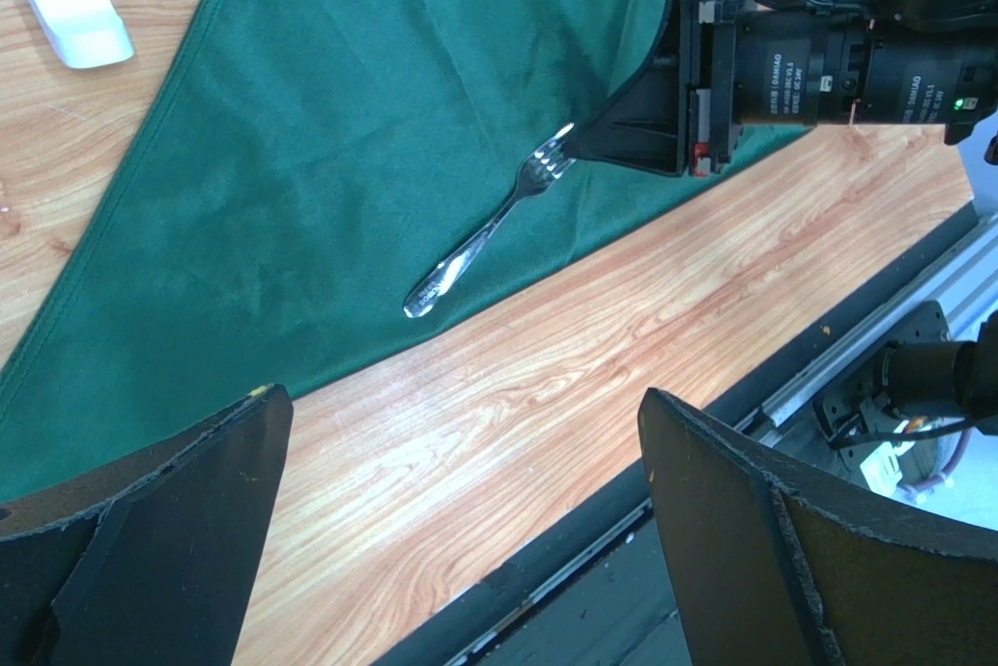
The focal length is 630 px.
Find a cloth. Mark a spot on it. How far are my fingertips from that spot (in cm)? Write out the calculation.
Where the fingertips would meet: at (463, 404), depth ≈ 14.9 cm
Cloth: at (369, 87), depth ≈ 35.7 cm
Ahead = object depth − fingertip depth = 35.7 − 14.9 = 20.8 cm
Right of the fingertips ≈ -5.5 cm
Down from the fingertips ≈ -15.4 cm
Total distance = √(ahead² + right² + down²) = √(20.8² + (-5.5)² + (-15.4)²) = 26.5 cm
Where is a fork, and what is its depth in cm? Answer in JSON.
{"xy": [546, 164], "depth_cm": 40.4}
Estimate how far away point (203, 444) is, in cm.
10.3
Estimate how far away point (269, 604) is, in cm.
31.3
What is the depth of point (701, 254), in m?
0.46
